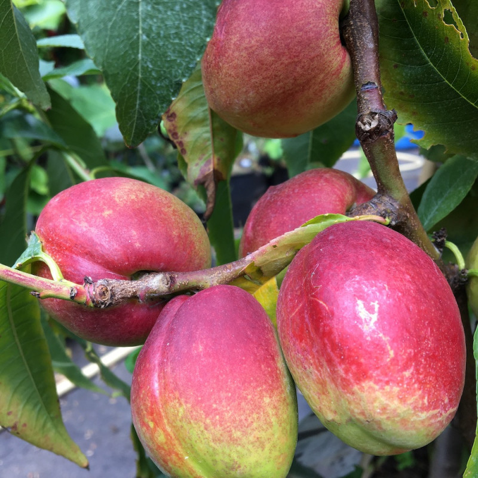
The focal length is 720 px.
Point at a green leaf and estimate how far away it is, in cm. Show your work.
Pixel: (201, 138)
Opposite edges: (185, 83), (209, 215)
Size in pixels = sqrt((209 - 185)**2 + (215 - 83)**2) = 134 px
Actual size ~ 5.3 cm
Distance from the camera = focal length * actual size / size in pixels = 720 * 5.3 / 134 = 28.5 cm
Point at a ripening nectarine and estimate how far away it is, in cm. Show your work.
Pixel: (372, 337)
Opposite edges: (333, 226), (411, 447)
Size in pixels = sqrt((411 - 333)**2 + (447 - 226)**2) = 234 px
Actual size ~ 6.6 cm
Distance from the camera = focal length * actual size / size in pixels = 720 * 6.6 / 234 = 20.3 cm
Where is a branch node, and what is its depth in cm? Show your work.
Pixel: (374, 125)
Opposite edges: (356, 134), (396, 114)
Size in pixels = sqrt((396 - 356)**2 + (134 - 114)**2) = 45 px
Actual size ~ 1.4 cm
Distance from the camera = focal length * actual size / size in pixels = 720 * 1.4 / 45 = 22.4 cm
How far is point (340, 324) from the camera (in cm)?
20.1
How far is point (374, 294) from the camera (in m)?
0.201
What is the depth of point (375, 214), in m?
0.232
